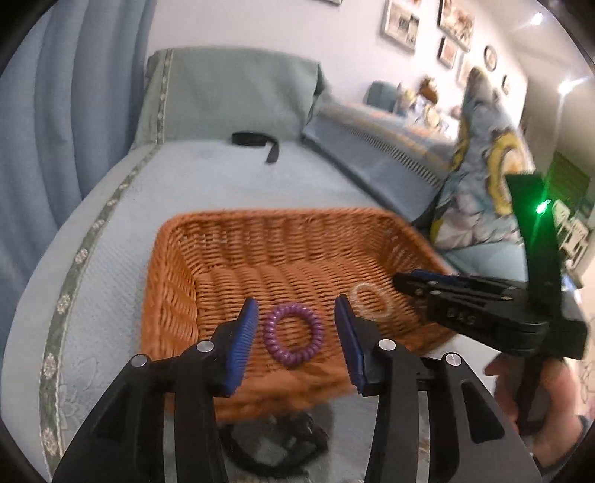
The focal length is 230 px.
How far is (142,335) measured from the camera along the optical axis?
110 millimetres

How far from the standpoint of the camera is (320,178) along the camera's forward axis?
1.891 feet

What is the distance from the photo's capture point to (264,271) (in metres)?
0.246

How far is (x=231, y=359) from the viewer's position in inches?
2.88

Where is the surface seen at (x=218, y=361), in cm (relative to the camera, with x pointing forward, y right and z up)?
(7.2, -2.8, -4.2)

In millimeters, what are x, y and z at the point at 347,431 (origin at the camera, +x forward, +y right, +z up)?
(134, 40, -148)

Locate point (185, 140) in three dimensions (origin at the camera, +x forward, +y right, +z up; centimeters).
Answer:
(77.7, -45.1, 42.5)

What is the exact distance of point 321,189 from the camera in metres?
0.514

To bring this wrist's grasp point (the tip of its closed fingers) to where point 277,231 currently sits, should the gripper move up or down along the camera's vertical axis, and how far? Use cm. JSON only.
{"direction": "up", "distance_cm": 5.1}

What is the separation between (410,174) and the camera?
47.6cm

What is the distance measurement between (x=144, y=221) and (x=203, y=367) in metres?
0.324

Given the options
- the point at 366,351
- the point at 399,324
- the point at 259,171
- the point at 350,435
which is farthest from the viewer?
the point at 259,171

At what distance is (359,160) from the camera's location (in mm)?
637

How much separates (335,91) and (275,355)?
1325mm

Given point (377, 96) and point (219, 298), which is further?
point (377, 96)

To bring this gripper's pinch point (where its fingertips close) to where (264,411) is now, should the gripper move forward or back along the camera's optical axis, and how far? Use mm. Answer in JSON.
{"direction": "back", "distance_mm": 34}

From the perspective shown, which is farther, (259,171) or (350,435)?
(259,171)

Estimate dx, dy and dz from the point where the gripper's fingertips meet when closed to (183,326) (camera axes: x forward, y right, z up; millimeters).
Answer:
(23, -88, -28)

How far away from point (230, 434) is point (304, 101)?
1.100 metres

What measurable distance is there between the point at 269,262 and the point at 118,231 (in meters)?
0.243

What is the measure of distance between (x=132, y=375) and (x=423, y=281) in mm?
197

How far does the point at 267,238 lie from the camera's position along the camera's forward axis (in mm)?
251

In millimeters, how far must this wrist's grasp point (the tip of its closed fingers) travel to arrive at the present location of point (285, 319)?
70

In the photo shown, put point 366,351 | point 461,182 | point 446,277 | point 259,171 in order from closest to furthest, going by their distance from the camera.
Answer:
point 366,351
point 446,277
point 461,182
point 259,171

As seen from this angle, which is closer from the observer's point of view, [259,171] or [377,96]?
[259,171]

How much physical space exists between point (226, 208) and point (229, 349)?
0.323 meters

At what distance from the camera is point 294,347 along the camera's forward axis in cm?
17.5
